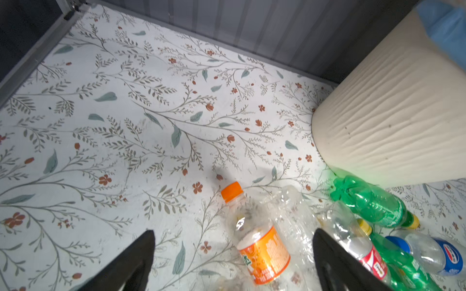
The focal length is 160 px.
If you widened the canvas to add room next to the green bottle seen at column 370, row 201 on the side away from the orange-labelled bottle seen at column 262, row 251, which edge would you extend, left or right?
Answer:
right
If someone named the wrong side of the orange-labelled bottle seen at column 262, row 251 for the green bottle seen at column 370, row 201 from the camera's view, which side would a correction say: right or left?
Answer:
right
